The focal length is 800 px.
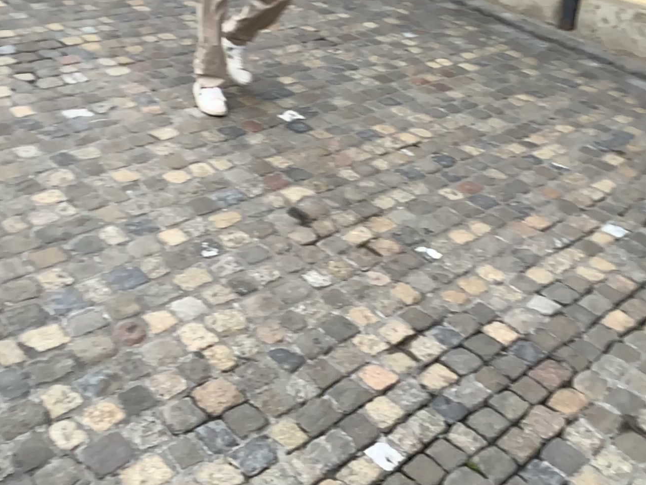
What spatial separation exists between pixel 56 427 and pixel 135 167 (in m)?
1.22

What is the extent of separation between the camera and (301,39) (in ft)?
13.7

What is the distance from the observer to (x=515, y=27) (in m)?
4.86

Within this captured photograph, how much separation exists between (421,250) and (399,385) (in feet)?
2.10

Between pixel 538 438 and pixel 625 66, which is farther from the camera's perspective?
pixel 625 66

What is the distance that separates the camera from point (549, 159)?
3.27 metres

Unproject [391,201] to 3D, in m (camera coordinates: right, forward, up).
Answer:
(0.24, 2.81, 0.15)

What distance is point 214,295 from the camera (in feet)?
7.34

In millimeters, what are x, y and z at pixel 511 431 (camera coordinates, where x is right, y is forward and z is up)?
(454, 1950, -451)

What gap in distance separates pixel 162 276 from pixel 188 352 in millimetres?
326

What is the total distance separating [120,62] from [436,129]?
146 cm

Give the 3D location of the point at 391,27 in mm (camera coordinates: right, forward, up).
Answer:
(396, 4538, 1232)

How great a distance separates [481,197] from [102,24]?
7.21 ft

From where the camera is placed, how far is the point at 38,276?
220 cm

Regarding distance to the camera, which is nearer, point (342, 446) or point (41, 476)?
point (41, 476)

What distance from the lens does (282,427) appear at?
6.12ft

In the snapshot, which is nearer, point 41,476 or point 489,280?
point 41,476

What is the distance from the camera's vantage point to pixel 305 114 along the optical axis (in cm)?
334

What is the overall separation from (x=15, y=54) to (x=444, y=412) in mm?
2559

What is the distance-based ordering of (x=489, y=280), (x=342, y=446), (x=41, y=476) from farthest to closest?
(x=489, y=280) → (x=342, y=446) → (x=41, y=476)

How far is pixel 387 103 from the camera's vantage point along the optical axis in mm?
3573

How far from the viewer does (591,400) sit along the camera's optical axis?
81.7 inches

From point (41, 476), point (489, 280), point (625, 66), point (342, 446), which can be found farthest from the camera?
point (625, 66)
